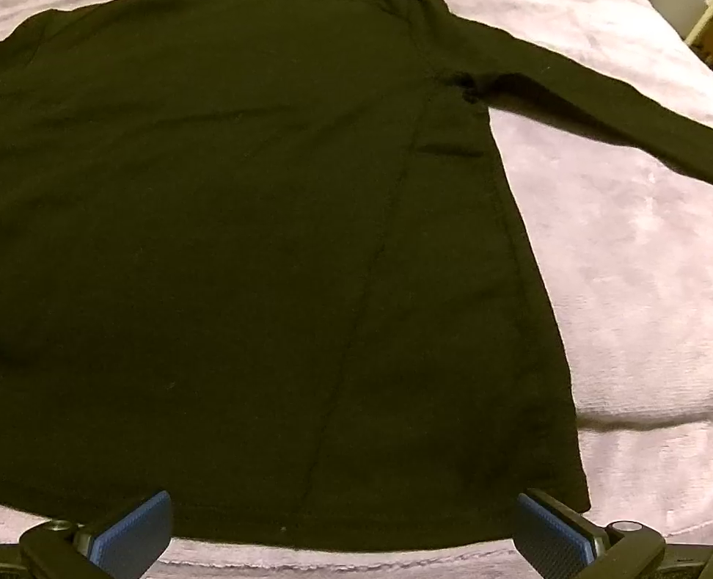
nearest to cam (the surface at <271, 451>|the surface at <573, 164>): the surface at <271, 451>
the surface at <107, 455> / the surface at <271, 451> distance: 7cm
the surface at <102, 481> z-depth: 21cm
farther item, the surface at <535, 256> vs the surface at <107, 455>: the surface at <535, 256>
